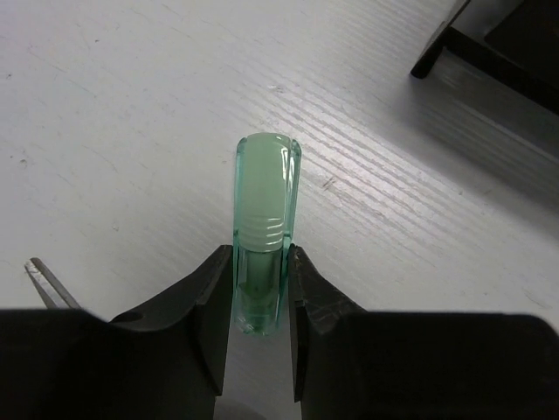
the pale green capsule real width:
2.5cm.
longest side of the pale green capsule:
8.6cm.
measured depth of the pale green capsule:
14.4cm.
